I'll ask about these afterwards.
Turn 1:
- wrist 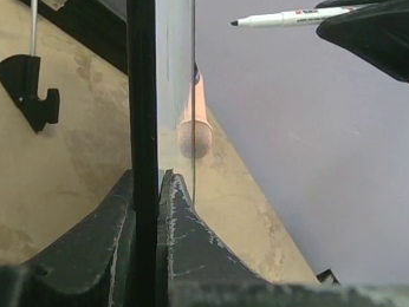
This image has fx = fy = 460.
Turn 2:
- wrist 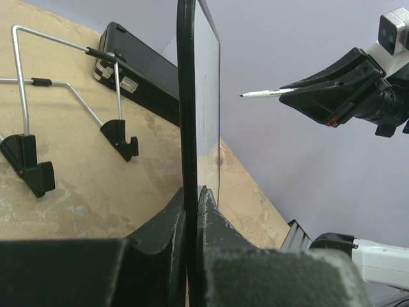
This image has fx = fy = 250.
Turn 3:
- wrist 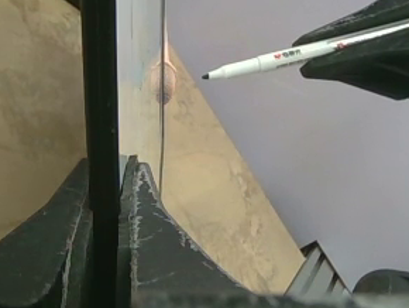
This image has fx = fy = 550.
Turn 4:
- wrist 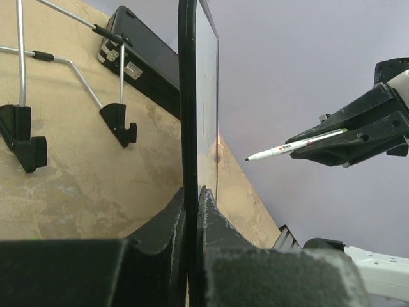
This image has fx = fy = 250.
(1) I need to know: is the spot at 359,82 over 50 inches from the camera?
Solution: no
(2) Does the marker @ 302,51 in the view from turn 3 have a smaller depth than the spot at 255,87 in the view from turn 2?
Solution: yes
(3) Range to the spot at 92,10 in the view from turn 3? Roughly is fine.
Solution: about 4 inches
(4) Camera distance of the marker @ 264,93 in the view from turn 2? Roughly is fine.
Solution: about 14 inches
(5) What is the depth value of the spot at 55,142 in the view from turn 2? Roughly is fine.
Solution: about 13 inches
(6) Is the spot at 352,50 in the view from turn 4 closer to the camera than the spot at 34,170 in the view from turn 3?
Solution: no
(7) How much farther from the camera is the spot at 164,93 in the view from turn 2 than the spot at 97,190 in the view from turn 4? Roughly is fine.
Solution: 9 inches
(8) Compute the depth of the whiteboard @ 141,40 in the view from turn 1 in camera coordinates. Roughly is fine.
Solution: about 4 inches
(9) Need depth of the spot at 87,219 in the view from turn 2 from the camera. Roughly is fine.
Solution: about 11 inches
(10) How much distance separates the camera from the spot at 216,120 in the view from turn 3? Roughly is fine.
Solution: about 29 inches
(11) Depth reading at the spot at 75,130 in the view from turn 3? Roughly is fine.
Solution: about 18 inches
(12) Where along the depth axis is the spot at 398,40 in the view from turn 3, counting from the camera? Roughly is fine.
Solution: about 12 inches
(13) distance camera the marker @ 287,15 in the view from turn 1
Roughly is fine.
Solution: about 12 inches
